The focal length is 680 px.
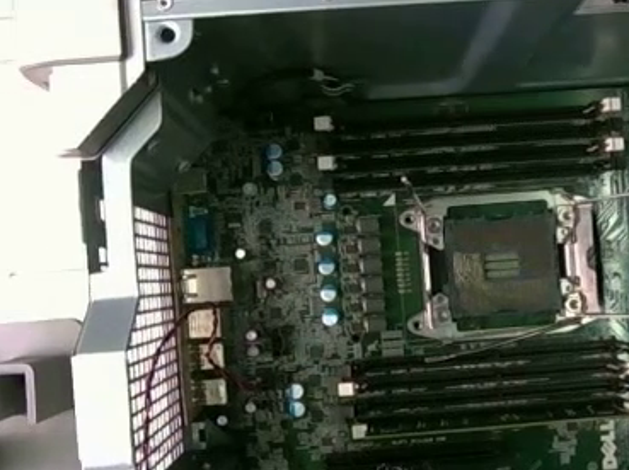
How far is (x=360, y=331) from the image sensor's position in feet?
1.149

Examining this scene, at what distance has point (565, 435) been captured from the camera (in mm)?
341

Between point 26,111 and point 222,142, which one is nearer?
point 222,142

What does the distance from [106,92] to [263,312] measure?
6.55 inches

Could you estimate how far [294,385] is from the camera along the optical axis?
341 millimetres

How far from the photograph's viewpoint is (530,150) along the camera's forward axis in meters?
0.349

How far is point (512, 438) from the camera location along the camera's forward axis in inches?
13.46

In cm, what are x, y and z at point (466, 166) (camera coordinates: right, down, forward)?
(8.0, -3.6, 35.2)

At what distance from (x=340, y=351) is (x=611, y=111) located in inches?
7.30

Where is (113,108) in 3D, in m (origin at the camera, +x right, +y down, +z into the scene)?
(-0.062, -0.039, 0.216)

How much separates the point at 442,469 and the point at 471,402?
0.126ft

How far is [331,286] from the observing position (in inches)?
13.63

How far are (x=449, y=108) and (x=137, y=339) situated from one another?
0.671 ft

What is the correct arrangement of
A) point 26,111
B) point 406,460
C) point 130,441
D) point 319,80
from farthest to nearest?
1. point 26,111
2. point 406,460
3. point 319,80
4. point 130,441

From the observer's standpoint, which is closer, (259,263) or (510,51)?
(510,51)

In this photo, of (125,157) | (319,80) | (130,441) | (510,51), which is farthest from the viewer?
(319,80)

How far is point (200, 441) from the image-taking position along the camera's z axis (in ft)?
1.072

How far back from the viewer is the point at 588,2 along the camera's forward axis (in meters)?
0.234

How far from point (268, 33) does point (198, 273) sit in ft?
0.437

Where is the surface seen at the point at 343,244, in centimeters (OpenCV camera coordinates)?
(1.6, 0.5, 35.3)

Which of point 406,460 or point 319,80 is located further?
point 406,460

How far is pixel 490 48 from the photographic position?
11.09 inches

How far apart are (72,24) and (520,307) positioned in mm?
245
